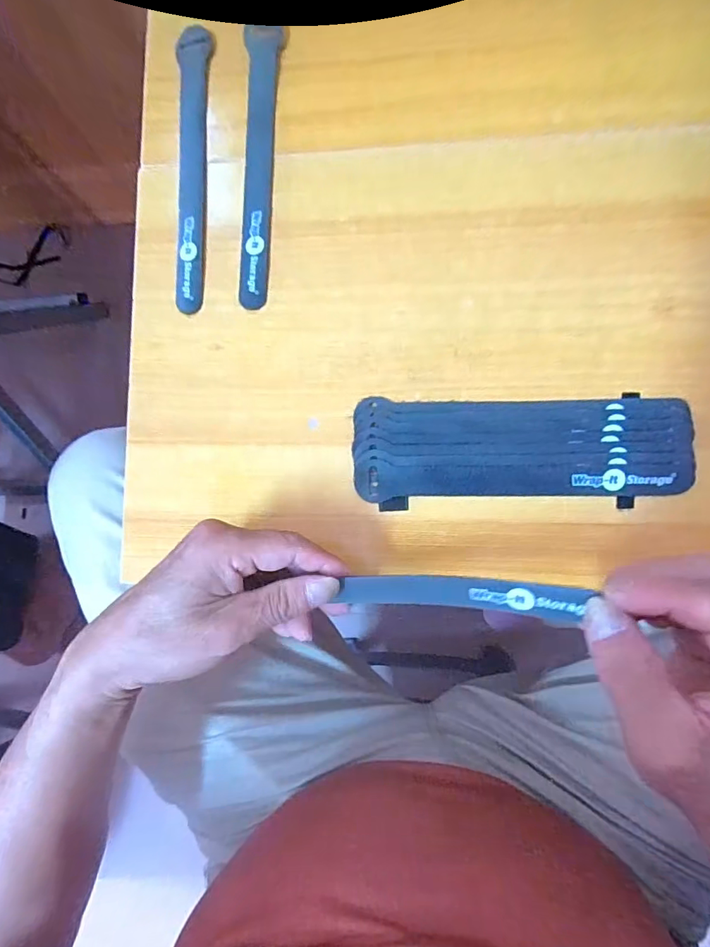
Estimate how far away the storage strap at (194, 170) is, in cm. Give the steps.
Opposite edges: (196, 25), (194, 315)
Physical span ≈ 20.2 cm
Span in pixels = √((196 − 194)² + (315 − 25)²) = 290 px
Focal length ≈ 480 px
Distance = focal length × physical span / span in pixels = 480 × 20.2 / 290 = 33.4 cm
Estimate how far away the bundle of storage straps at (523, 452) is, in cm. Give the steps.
Opposite edges: (351, 456), (694, 450)
Physical span ≈ 21.7 cm
Span in pixels = √((694 − 351)² + (456 − 450)²) = 343 px
Distance = focal length × physical span / span in pixels = 480 × 21.7 / 343 = 30.4 cm
